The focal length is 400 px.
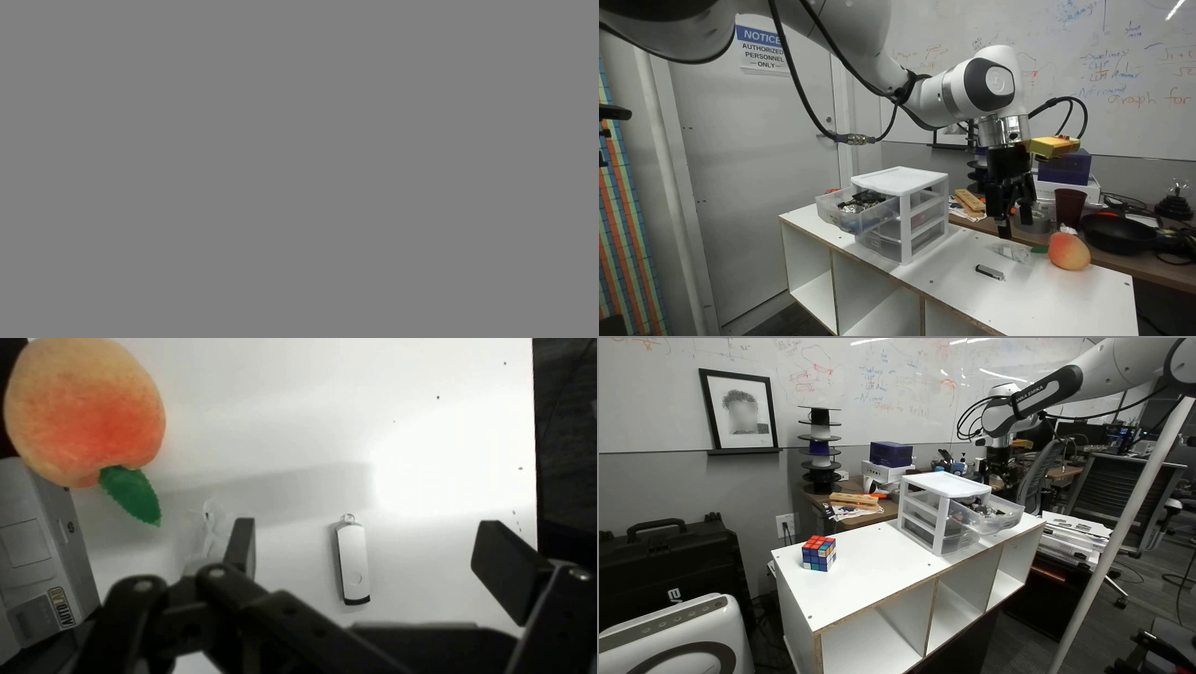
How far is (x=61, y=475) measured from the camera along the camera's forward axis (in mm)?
186

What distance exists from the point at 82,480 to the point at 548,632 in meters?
0.193

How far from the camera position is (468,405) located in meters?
0.256

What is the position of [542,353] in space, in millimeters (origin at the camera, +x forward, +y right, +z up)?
(1033, 607, 380)

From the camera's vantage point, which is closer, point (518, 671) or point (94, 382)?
point (518, 671)

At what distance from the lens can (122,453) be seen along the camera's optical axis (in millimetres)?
190

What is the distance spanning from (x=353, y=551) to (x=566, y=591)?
0.165m

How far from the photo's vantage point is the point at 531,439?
0.858 feet

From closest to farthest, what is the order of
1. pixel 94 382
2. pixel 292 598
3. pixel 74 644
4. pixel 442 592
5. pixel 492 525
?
pixel 292 598 → pixel 492 525 → pixel 94 382 → pixel 442 592 → pixel 74 644

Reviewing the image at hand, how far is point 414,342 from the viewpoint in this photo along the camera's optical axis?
247 mm

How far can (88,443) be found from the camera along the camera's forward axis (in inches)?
7.08

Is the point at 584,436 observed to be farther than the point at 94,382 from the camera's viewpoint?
Yes

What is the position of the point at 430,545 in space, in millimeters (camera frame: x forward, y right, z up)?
(270, 88, -26)

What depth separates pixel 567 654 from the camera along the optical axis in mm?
77

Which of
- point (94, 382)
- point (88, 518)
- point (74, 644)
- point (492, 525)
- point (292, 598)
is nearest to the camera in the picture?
point (292, 598)

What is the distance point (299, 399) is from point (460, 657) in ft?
0.630

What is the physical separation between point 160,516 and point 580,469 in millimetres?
1187

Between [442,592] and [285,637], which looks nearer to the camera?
[285,637]

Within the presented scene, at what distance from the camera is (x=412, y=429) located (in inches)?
10.07

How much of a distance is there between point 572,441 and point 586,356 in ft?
0.685

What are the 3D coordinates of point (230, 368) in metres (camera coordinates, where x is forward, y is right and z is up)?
(0.242, -0.041, 0.082)

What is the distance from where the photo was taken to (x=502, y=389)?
0.836ft

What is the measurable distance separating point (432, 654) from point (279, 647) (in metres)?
0.033
